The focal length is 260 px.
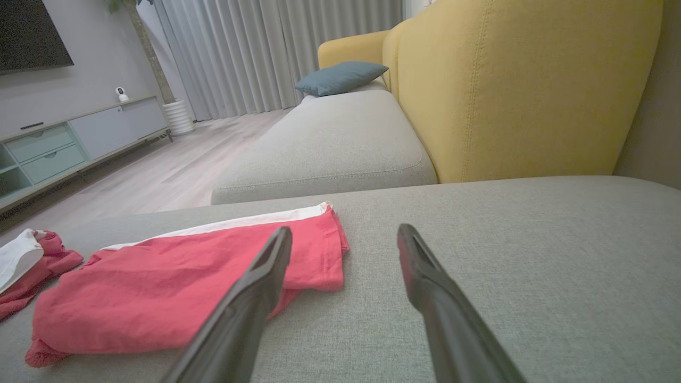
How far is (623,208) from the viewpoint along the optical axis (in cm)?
28.9

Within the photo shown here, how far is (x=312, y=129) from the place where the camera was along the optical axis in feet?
2.704

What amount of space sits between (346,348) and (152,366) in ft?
0.511

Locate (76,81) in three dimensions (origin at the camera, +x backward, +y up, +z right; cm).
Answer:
(-219.7, 116.5, -234.8)

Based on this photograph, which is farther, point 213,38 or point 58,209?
point 213,38

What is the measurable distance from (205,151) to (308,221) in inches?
91.43

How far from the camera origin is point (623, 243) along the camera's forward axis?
239mm

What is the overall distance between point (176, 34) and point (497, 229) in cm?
440.0

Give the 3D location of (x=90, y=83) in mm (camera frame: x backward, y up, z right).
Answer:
(-2328, 1210, -2335)

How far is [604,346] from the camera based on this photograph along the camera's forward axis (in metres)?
0.166

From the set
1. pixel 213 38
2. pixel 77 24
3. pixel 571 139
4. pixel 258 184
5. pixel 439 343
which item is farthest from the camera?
pixel 213 38

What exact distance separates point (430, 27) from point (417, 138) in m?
0.261

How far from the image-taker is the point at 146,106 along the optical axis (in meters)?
2.551

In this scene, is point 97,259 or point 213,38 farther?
point 213,38

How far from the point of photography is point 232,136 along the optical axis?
2.628m

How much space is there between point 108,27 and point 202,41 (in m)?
1.024

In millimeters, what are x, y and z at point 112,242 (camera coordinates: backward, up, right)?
(-392, -46, -350)

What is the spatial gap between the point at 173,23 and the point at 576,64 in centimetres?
432.2

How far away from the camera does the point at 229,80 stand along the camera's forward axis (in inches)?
138.40

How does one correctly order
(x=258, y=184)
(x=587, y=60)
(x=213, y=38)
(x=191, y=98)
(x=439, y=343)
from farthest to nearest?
(x=191, y=98)
(x=213, y=38)
(x=258, y=184)
(x=587, y=60)
(x=439, y=343)

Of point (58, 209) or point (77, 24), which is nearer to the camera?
point (58, 209)

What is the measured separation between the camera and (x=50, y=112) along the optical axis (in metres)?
1.998

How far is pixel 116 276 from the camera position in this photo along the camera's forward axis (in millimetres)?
231
